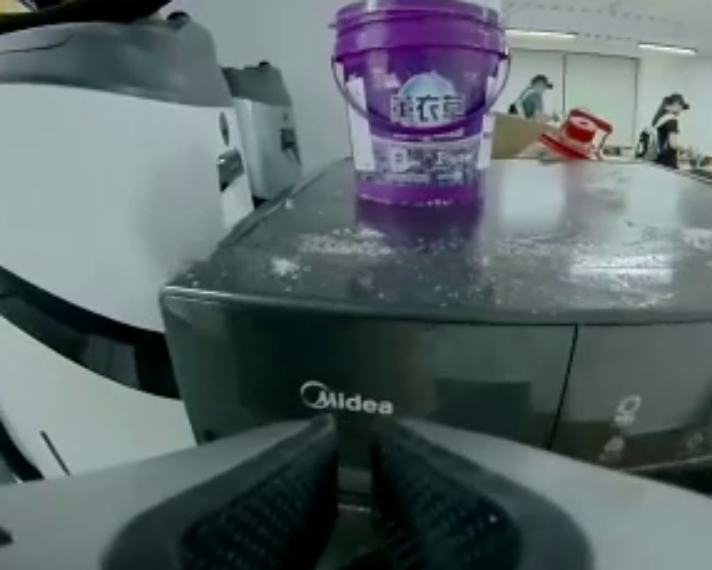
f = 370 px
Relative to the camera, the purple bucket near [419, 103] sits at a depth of 11.2 in.
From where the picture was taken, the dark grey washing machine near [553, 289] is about 6.6 in away.
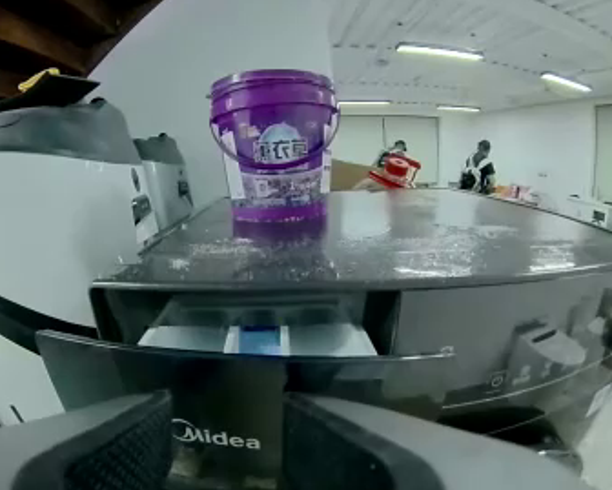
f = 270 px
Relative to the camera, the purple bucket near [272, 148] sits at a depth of 12.1 in.
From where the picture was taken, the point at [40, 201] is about 10.5 in away.
